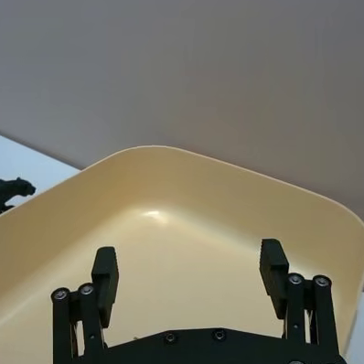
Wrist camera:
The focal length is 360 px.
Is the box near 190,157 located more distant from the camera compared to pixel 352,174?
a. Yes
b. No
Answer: a.
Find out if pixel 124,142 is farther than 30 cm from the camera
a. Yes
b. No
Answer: a.
